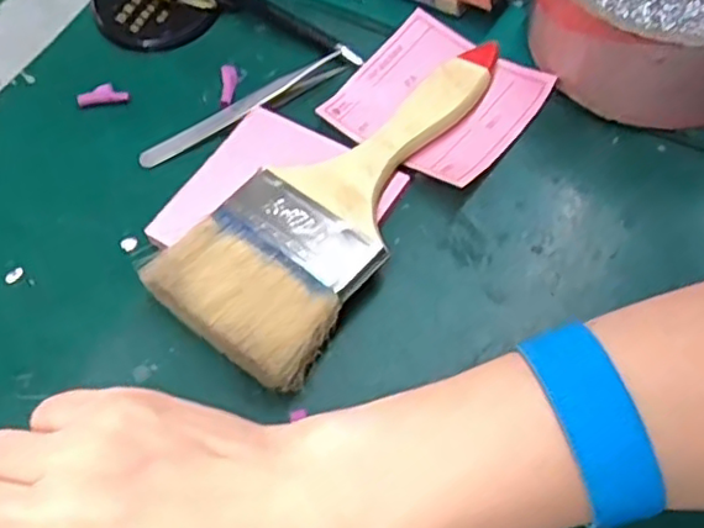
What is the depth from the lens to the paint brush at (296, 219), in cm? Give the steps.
Edge pixels: (495, 43), (243, 371)
Real size across the line of sight ≈ 18.3 cm
Apparent size = √((495 − 243)² + (371 − 43)²) = 414 px
Focal length ≈ 750 px
Depth = focal length × real size ÷ apparent size = 750 × 18.3 ÷ 414 = 33.2 cm
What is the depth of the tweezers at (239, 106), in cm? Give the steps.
Edge pixels: (139, 164), (337, 56)
Real size across the line of sight ≈ 11.1 cm
Apparent size = √((337 − 139)² + (164 − 56)²) = 226 px
Depth = focal length × real size ÷ apparent size = 750 × 11.1 ÷ 226 = 36.8 cm
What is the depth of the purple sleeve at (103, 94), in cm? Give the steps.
Edge pixels: (76, 100), (129, 93)
Real size across the line of sight ≈ 2.7 cm
Apparent size = √((129 − 76)² + (100 − 93)²) = 53 px
Depth = focal length × real size ÷ apparent size = 750 × 2.7 ÷ 53 = 38.2 cm
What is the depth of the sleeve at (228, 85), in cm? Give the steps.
Edge pixels: (227, 64), (227, 106)
Real size across the line of sight ≈ 2.1 cm
Apparent size = 106 − 64 = 42 px
Depth = focal length × real size ÷ apparent size = 750 × 2.1 ÷ 42 = 37.5 cm
